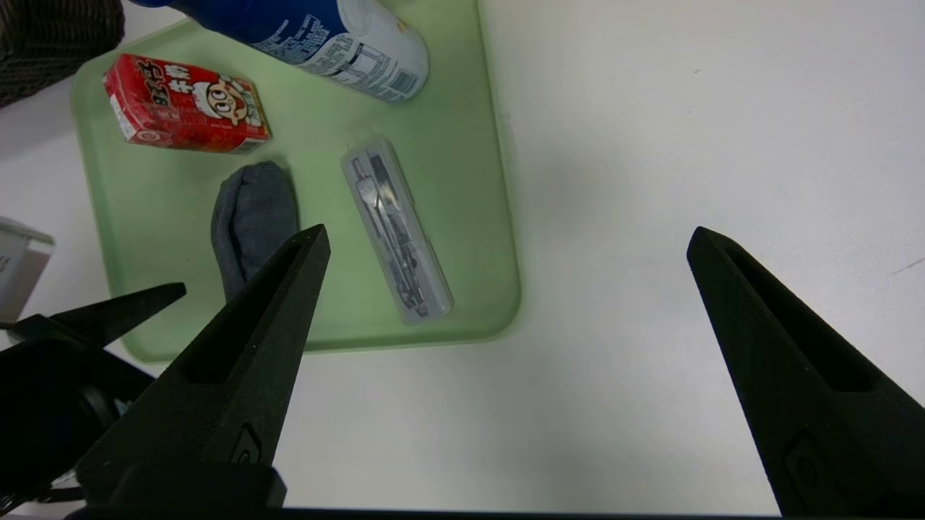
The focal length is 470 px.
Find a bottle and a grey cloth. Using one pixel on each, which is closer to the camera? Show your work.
Bottle: pixel (342, 38), depth ≈ 21.8 cm
Grey cloth: pixel (255, 217), depth ≈ 32.0 cm
Comparison: 21.8 < 32.0
Closer to the camera: bottle
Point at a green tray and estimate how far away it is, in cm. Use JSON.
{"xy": [152, 185], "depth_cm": 40.3}
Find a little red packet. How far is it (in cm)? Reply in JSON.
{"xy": [184, 107], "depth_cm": 29.6}
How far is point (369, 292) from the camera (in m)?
0.339
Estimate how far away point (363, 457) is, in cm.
35.9
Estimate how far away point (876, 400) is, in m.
0.069
